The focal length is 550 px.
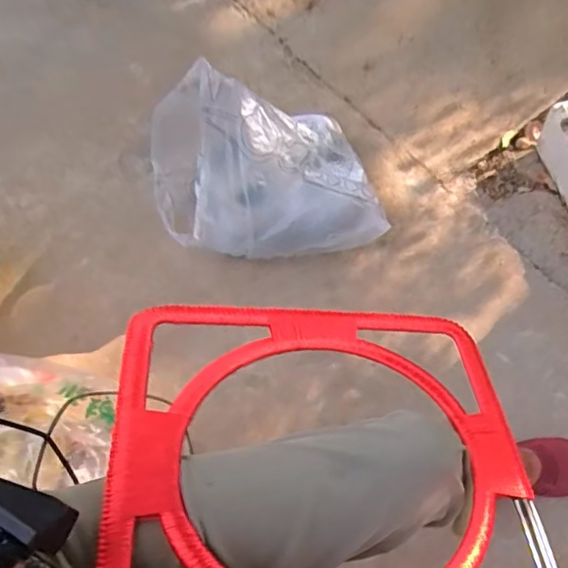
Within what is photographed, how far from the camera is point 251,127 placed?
0.861 m

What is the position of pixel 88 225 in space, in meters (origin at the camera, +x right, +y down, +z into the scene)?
(-0.350, -0.093, 1.117)

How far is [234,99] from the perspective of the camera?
843 mm

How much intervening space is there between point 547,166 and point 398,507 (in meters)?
0.923

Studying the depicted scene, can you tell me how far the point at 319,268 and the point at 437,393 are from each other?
0.535 metres

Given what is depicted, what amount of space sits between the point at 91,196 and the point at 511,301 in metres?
0.800

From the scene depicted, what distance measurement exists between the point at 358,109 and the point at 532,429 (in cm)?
73.8

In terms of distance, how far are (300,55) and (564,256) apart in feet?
2.362

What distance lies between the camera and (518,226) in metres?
1.033

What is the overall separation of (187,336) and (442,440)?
63.3 cm

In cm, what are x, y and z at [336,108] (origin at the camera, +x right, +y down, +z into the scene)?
(11.6, -33.6, 117.6)

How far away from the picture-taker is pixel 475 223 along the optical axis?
1.032 m

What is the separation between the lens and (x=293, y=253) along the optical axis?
3.207ft

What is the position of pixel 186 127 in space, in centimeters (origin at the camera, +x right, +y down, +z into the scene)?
(-16.4, -26.9, 110.1)

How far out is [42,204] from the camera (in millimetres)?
1159

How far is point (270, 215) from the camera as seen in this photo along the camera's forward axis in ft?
3.048

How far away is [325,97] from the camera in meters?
1.208

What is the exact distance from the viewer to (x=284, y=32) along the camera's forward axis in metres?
1.357
